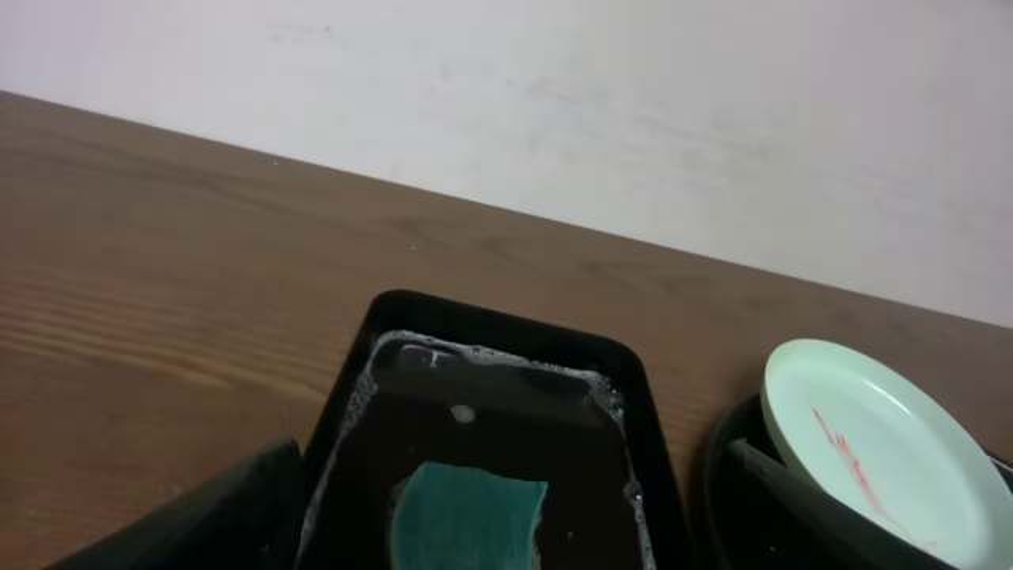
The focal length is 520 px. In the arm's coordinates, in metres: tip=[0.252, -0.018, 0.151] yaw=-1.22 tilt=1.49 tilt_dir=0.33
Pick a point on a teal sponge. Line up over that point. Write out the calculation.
Teal sponge: at (466, 513)
Going straight down, the gripper lands: below the image
Offset right in the image ≈ 0.021 m
Offset up in the image ≈ 0.096 m
Image right, in the arm's axes = (cos(yaw), sin(yaw)) = (cos(-1.22), sin(-1.22)) = (0.344, -0.939)
Image up, in the arm's axes = (-sin(yaw), cos(yaw)) = (0.939, 0.344)
Move = offset right × image right + offset up × image up = 0.021 × (0.344, -0.939) + 0.096 × (0.939, 0.344) = (0.097, 0.013) m
Goal = tip + move = (0.252, -0.018) + (0.097, 0.013) = (0.349, -0.005) m
Length of the move = √(0.097² + 0.013²) = 0.098 m
Lined up to begin with (within 0.02 m)? 0.098 ≥ 0.02, so no
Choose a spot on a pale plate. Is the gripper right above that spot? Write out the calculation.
Pale plate: at (866, 437)
Going straight down, the gripper lands: below the image
Offset right in the image ≈ 0.318 m
Offset up in the image ≈ 0.205 m
Image right, in the arm's axes = (cos(yaw), sin(yaw)) = (cos(-1.22), sin(-1.22)) = (0.344, -0.939)
Image up, in the arm's axes = (-sin(yaw), cos(yaw)) = (0.939, 0.344)
Move = offset right × image right + offset up × image up = 0.318 × (0.344, -0.939) + 0.205 × (0.939, 0.344) = (0.302, -0.228) m
Goal = tip + move = (0.252, -0.018) + (0.302, -0.228) = (0.554, -0.246) m
Length of the move = √(0.302² + (-0.228)²) = 0.378 m
Lined up (within 0.02 m)? 0.378 ≥ 0.02, so no
